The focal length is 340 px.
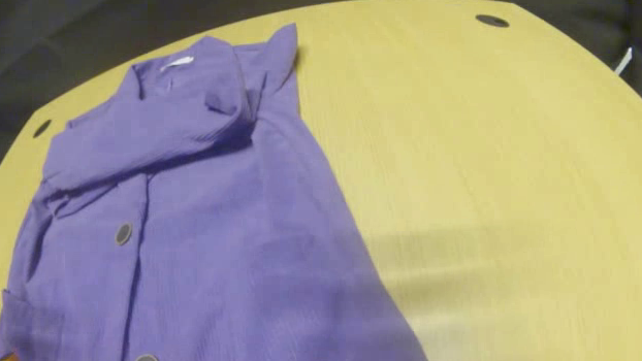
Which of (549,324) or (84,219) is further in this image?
(84,219)

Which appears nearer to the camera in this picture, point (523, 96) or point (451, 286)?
point (451, 286)

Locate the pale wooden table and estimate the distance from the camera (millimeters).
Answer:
(549,212), 199 millimeters

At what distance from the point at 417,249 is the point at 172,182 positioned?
213 millimetres

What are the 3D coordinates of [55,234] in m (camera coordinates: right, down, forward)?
(-0.277, 0.048, 0.263)

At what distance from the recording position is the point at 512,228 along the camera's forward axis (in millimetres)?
197

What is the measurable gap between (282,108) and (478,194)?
0.185 m

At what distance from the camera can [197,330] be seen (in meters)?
0.175

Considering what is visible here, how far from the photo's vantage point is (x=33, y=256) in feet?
0.785

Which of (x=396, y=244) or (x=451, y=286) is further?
(x=396, y=244)

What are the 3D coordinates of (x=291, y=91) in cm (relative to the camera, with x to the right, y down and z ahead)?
(-2.8, -10.7, 33.7)

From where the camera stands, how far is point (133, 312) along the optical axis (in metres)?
0.193

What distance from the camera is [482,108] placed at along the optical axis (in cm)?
28.0

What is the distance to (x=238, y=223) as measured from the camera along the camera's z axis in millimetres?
230

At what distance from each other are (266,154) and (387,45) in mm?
256

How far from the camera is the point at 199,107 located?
336 mm

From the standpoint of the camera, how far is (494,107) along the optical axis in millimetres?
279

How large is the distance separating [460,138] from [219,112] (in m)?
0.223
